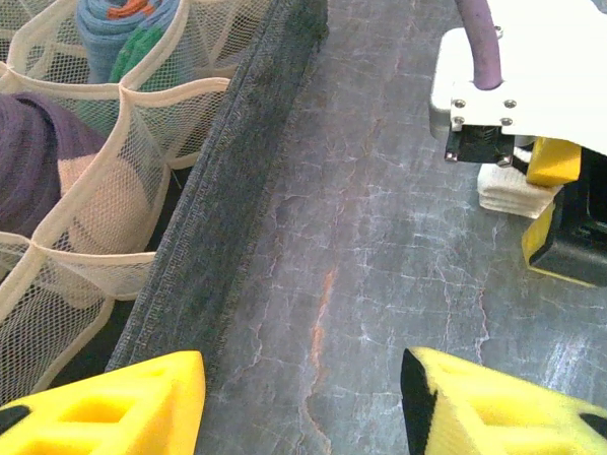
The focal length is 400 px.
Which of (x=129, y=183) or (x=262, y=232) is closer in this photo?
(x=129, y=183)

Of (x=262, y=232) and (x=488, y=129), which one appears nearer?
(x=488, y=129)

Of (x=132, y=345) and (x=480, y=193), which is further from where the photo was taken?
(x=480, y=193)

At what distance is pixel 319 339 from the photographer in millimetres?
211

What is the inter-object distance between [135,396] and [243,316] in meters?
0.147

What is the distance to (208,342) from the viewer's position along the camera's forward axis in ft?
0.662

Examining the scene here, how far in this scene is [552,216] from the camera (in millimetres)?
176

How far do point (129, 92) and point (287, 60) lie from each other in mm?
94

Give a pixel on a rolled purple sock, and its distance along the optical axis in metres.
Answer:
[13,171], 0.165 metres

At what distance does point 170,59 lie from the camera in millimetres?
201

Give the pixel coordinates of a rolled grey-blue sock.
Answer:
(125, 18)

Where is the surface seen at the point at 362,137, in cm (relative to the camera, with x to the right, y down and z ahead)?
(3.9, -6.0, 26.5)

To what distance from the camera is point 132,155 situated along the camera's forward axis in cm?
19.8

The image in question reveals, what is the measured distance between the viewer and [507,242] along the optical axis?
232mm

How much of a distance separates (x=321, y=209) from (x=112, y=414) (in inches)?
7.15

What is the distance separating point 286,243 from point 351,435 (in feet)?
0.344

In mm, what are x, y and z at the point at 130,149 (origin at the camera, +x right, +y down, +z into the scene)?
(-86, -39, 196)

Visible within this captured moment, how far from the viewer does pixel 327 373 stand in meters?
0.204

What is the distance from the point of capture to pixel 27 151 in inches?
6.59
